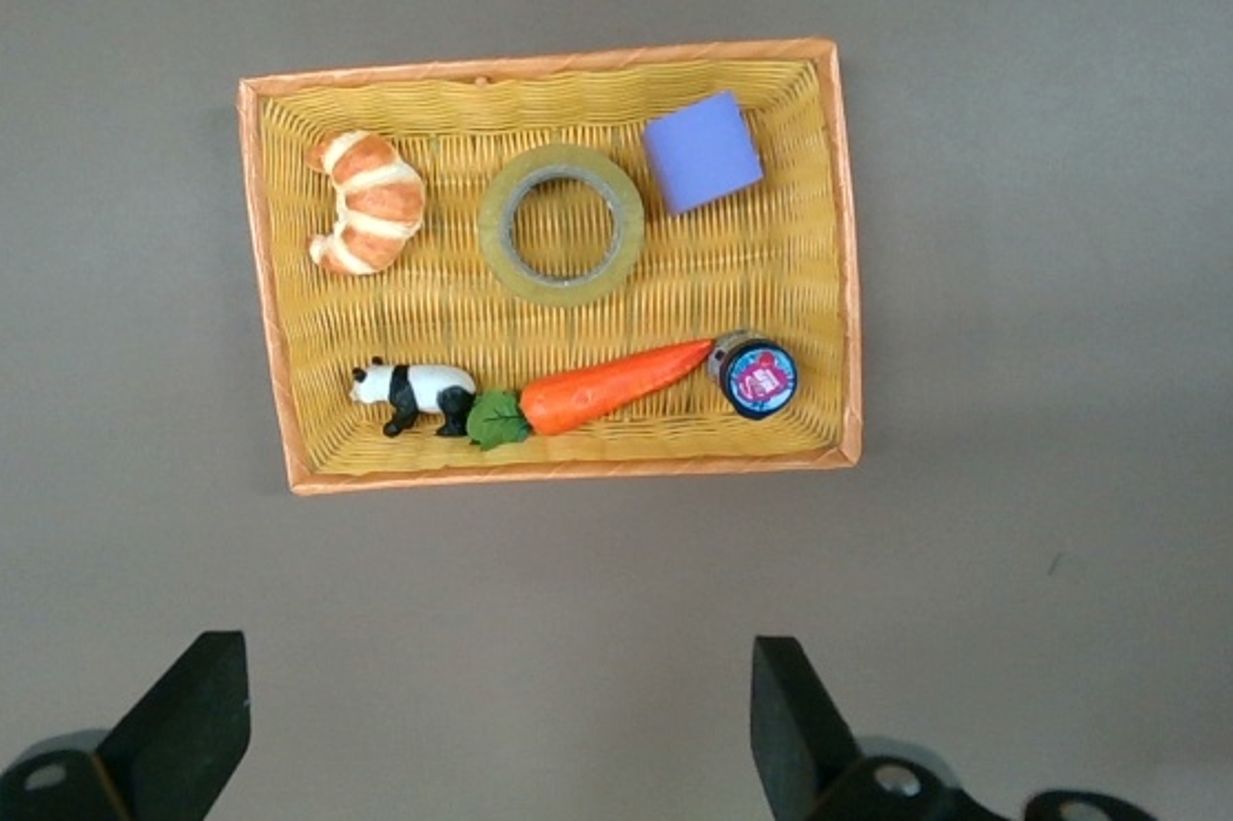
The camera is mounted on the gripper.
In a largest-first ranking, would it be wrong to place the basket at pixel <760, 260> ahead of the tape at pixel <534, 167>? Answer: no
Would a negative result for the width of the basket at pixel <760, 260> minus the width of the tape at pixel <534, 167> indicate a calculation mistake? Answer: yes
